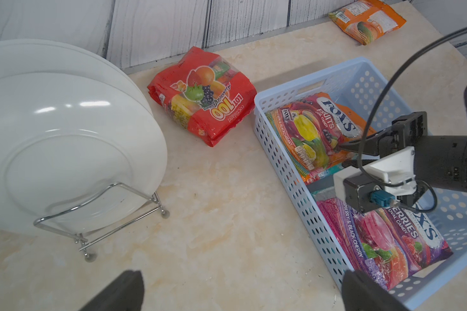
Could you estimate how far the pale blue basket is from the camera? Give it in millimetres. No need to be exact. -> From where the picture was taken, the pale blue basket is about 344 mm away.
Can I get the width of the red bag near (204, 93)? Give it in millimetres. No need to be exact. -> The physical width of the red bag near (204, 93) comes out to 153 mm.
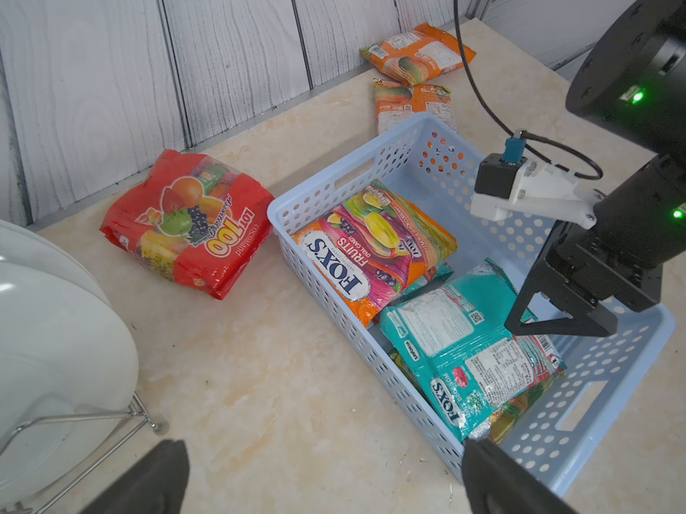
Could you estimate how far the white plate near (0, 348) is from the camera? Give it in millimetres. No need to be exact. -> From where the picture was taken, the white plate near (0, 348) is about 171 mm away.
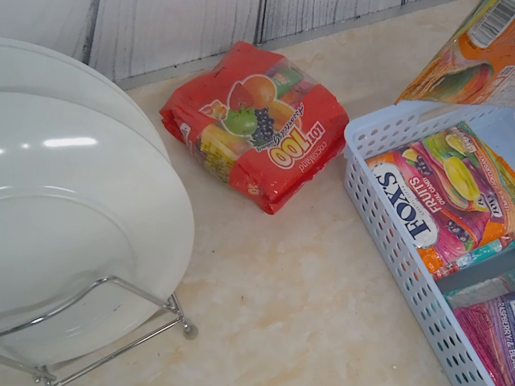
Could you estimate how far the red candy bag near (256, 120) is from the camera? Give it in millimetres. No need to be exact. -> From where the picture was taken, the red candy bag near (256, 120) is about 391 mm away.
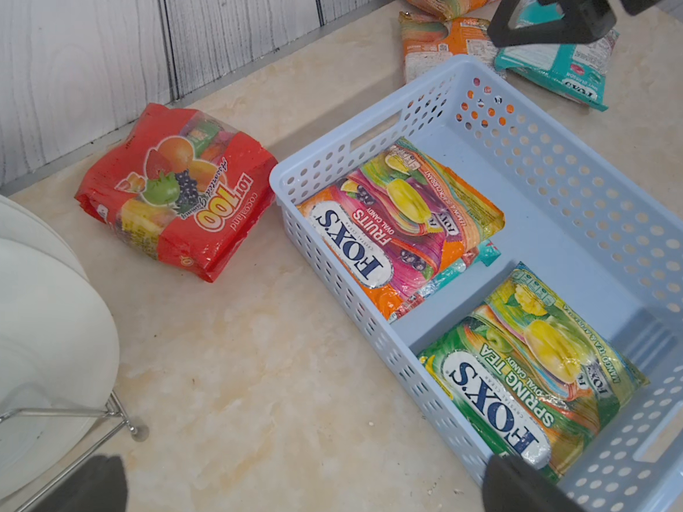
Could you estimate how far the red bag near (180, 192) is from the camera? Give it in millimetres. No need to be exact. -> From where the picture was taken, the red bag near (180, 192) is about 362 mm away.
